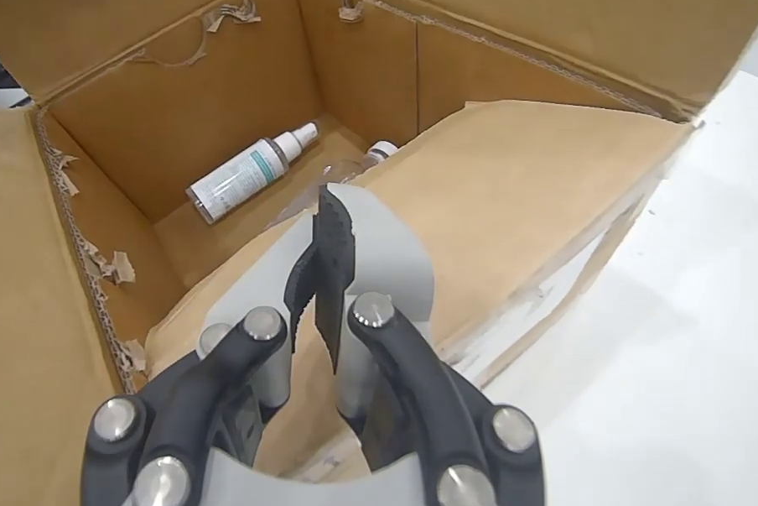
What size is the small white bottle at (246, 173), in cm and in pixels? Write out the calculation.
True span: about 13.7 cm
Edges: (197, 207), (316, 126)
Span in the image = sqrt((316 - 197)^2 + (207 - 126)^2) = 144 px
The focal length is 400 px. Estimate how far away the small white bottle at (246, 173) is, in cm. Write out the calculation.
Distance from the camera = focal length * true span / span in the image = 400 * 13.7 / 144 = 38.1 cm
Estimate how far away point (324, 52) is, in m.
0.363
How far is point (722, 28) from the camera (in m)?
0.147
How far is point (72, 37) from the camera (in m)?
0.279
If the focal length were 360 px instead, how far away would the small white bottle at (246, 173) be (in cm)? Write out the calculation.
Distance from the camera = focal length * true span / span in the image = 360 * 13.7 / 144 = 34.2 cm
